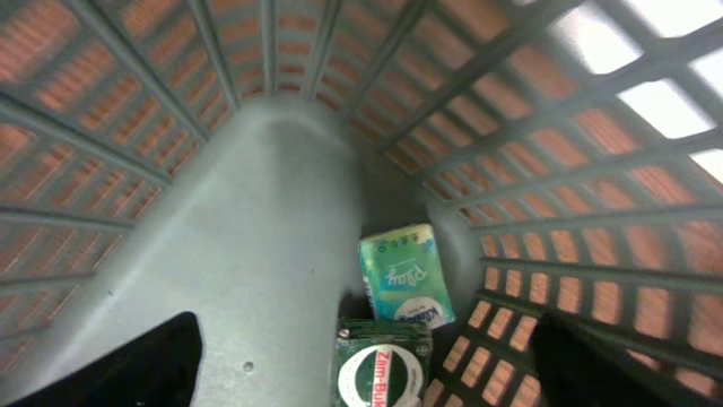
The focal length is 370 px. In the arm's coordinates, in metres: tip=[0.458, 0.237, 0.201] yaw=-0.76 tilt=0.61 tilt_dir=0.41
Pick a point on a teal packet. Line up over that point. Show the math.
Teal packet: pixel (400, 265)
Where the gripper would land: (298, 272)
Error right in the image ≈ 0.069 m
Error up in the image ≈ 0.006 m
Image right, in the arm's axes = (cos(yaw), sin(yaw)) = (cos(-0.76), sin(-0.76)) = (0.725, -0.689)
Image up, in the arm's axes = (-sin(yaw), cos(yaw)) = (0.689, 0.725)
Move = error right × image right + error up × image up = 0.069 × (0.725, -0.689) + 0.006 × (0.689, 0.725) = (0.054, -0.043) m
Goal = tip + move = (0.458, 0.237) + (0.054, -0.043) = (0.512, 0.194) m
Length of the move = √(0.054² + (-0.043)²) = 0.069 m
Already lined up (within 0.02 m)? 0.069 ≥ 0.02, so no
